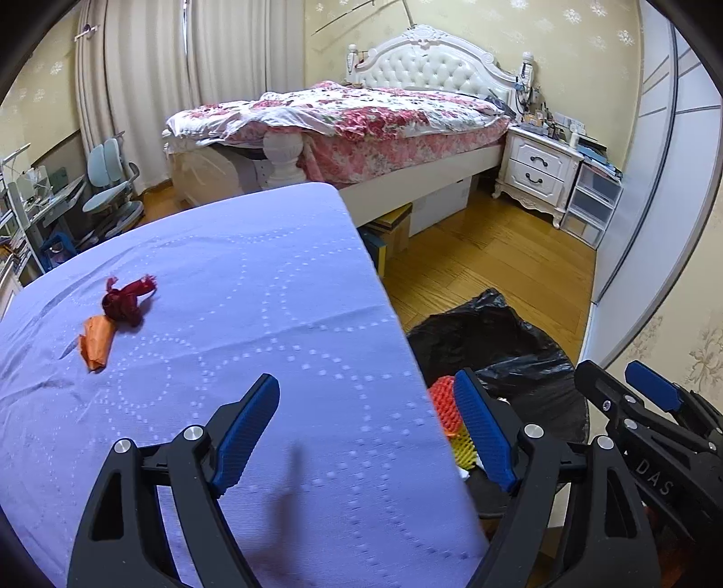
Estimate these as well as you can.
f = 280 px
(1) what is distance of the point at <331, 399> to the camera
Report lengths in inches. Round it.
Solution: 6 in
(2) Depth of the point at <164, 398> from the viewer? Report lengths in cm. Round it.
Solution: 14 cm
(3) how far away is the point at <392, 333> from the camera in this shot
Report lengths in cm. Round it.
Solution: 17 cm
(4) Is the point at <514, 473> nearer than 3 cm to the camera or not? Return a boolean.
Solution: False
